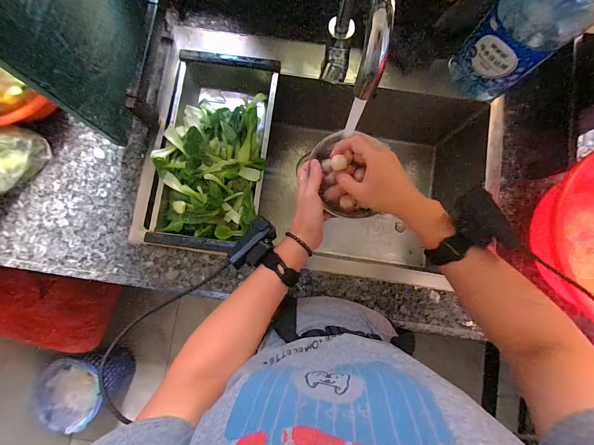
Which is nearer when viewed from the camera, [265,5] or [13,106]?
[13,106]

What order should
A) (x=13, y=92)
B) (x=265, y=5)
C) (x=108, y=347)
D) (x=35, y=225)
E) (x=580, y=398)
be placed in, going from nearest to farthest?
(x=580, y=398)
(x=13, y=92)
(x=35, y=225)
(x=265, y=5)
(x=108, y=347)

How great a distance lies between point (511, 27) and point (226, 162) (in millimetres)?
490

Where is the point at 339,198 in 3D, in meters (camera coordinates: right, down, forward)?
(0.061, -0.034, 0.396)

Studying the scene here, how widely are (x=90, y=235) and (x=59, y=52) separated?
0.304 metres

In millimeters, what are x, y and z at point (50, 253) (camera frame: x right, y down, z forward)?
(-457, 58, 516)

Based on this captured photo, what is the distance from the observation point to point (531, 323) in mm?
283

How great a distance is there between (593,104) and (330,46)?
439 mm

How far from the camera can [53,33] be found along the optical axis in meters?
0.332

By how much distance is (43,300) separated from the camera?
0.781m

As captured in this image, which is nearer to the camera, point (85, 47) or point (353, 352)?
point (353, 352)

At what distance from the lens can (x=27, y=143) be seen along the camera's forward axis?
0.503 m

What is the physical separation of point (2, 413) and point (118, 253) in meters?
0.857

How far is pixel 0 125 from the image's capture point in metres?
0.470

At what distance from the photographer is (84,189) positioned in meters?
0.530

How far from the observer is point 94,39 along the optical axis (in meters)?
0.392

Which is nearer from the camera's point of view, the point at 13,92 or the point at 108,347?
the point at 13,92

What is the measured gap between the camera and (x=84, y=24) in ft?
1.220

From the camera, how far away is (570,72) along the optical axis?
471 millimetres

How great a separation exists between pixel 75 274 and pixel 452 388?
60.0cm

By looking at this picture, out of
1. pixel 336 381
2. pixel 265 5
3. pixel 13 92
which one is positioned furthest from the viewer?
pixel 265 5

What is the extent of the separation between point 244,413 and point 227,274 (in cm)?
34.3

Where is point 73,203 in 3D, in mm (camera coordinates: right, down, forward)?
(-424, -37, 526)
